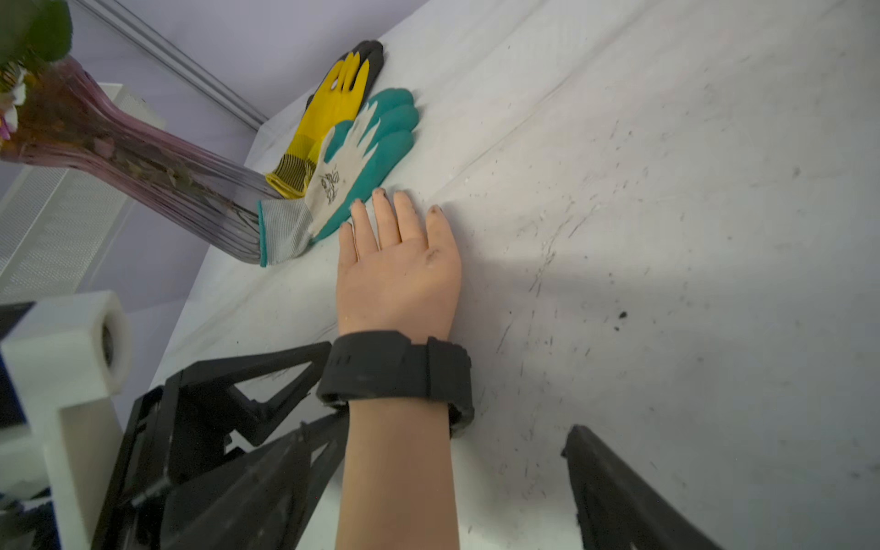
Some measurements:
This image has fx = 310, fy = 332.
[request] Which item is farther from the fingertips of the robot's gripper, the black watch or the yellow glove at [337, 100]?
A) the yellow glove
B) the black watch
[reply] A) the yellow glove
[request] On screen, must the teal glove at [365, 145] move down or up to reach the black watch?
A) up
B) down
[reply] B) down
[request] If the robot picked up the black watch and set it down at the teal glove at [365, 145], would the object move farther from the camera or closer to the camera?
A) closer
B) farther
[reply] B) farther
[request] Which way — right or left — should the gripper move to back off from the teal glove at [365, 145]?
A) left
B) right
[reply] B) right
